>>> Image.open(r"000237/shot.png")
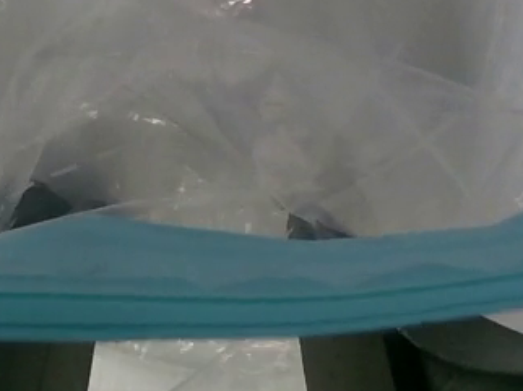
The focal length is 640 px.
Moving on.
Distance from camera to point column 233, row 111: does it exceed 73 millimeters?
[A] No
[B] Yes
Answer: [B] Yes
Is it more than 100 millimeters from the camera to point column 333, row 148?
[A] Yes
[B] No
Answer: [A] Yes
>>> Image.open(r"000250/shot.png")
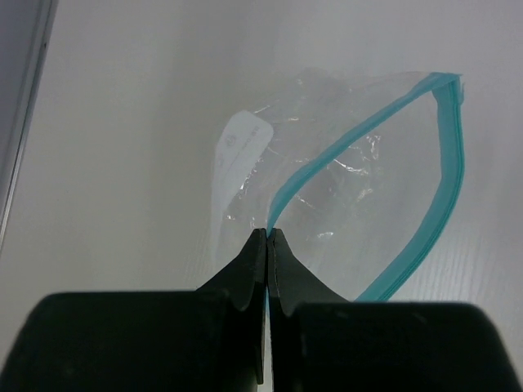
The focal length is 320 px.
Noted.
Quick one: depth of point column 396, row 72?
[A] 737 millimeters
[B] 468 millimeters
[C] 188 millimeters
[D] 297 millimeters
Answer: [D] 297 millimeters
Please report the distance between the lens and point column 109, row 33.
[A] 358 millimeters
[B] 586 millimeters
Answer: [A] 358 millimeters
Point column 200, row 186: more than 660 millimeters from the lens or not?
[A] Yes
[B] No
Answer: [B] No
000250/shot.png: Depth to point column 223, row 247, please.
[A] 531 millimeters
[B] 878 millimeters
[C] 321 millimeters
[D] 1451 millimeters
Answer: [C] 321 millimeters
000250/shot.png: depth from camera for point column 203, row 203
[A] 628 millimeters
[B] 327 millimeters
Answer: [B] 327 millimeters
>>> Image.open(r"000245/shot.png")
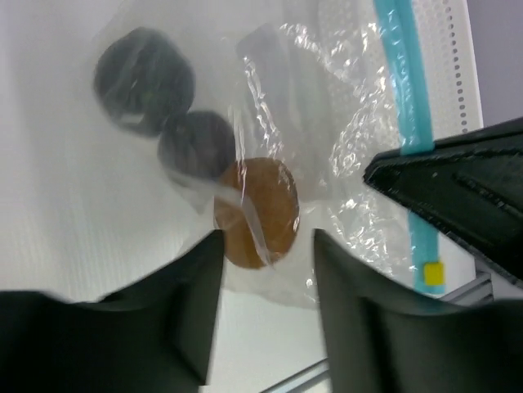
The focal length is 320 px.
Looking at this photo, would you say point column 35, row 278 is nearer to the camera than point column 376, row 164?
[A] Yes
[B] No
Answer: [B] No
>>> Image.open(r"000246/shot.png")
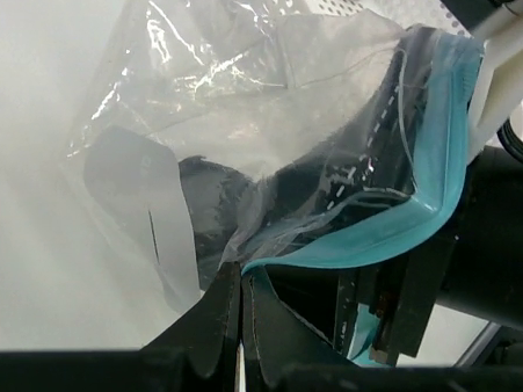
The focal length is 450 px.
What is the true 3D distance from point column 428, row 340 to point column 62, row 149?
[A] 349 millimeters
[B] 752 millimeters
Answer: [A] 349 millimeters
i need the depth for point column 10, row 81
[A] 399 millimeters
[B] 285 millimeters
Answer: [B] 285 millimeters
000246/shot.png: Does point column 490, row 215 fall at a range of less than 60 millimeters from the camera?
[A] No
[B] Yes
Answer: [A] No
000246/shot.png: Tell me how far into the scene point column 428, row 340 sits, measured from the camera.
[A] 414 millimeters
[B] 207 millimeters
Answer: [A] 414 millimeters
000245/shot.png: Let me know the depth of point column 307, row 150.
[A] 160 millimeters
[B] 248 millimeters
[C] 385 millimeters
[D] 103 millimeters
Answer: [C] 385 millimeters
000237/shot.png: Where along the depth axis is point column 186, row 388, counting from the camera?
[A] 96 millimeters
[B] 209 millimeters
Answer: [B] 209 millimeters
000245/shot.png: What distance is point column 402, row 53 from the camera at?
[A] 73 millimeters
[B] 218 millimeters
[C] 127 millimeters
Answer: [C] 127 millimeters
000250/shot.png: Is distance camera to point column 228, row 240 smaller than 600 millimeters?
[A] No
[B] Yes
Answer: [B] Yes
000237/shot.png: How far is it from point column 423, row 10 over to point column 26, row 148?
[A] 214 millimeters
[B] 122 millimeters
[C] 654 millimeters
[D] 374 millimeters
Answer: [B] 122 millimeters
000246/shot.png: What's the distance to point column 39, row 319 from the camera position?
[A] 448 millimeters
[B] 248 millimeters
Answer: [B] 248 millimeters
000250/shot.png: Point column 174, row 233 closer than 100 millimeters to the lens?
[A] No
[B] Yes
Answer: [A] No
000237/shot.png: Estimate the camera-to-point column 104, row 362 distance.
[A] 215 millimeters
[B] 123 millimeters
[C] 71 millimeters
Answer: [A] 215 millimeters
